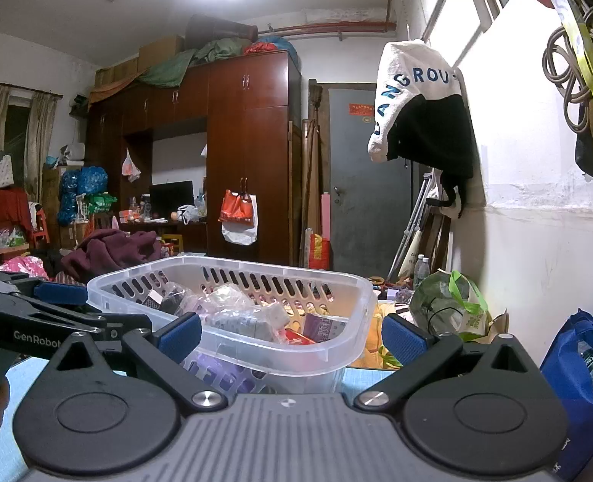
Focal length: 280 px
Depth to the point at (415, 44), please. about 990 mm
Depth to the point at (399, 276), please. about 1666 mm
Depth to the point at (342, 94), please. about 2407 mm
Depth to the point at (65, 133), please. about 2641 mm
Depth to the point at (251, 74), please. about 2227 mm
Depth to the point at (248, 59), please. about 2206 mm
